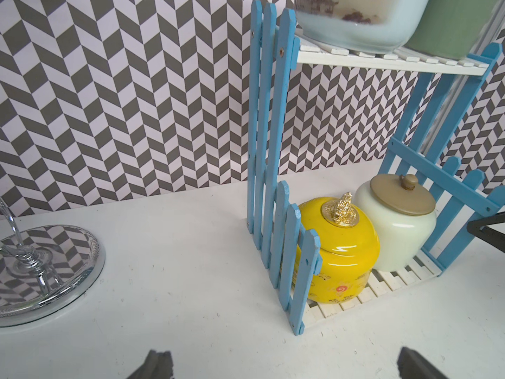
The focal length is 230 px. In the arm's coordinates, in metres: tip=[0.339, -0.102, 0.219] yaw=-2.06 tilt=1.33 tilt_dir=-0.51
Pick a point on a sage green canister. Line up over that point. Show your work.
Sage green canister: pixel (455, 17)
Going straight down, the gripper lands: below the picture
Gap right in the picture ≈ 0.191 m
Gap up in the picture ≈ 0.300 m
Picture right, in the arm's axes = (cos(yaw), sin(yaw)) = (cos(-2.06), sin(-2.06)) = (-0.470, -0.883)
Picture up, in the arm's axes = (-sin(yaw), cos(yaw)) = (0.883, -0.470)
Move = gap right × picture right + gap up × picture up = 0.191 × (-0.470, -0.883) + 0.300 × (0.883, -0.470) = (0.175, -0.310) m
Target = tip + move = (0.339, -0.102) + (0.175, -0.310) = (0.514, -0.412) m
Length of the move = √(0.175² + (-0.310)²) = 0.356 m
Lined up to begin with (within 0.02 m)? 0.356 ≥ 0.02, so no
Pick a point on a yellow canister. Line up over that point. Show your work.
Yellow canister: pixel (343, 227)
Going straight down, the gripper lands: below the picture
Gap right in the picture ≈ 0.096 m
Gap up in the picture ≈ 0.183 m
Picture right, in the arm's axes = (cos(yaw), sin(yaw)) = (cos(-2.06), sin(-2.06)) = (-0.470, -0.883)
Picture up, in the arm's axes = (-sin(yaw), cos(yaw)) = (0.883, -0.470)
Move = gap right × picture right + gap up × picture up = 0.096 × (-0.470, -0.883) + 0.183 × (0.883, -0.470) = (0.116, -0.171) m
Target = tip + move = (0.339, -0.102) + (0.116, -0.171) = (0.455, -0.273) m
Length of the move = √(0.116² + (-0.171)²) = 0.207 m
Lined up to begin with (within 0.02 m)? 0.207 ≥ 0.02, so no
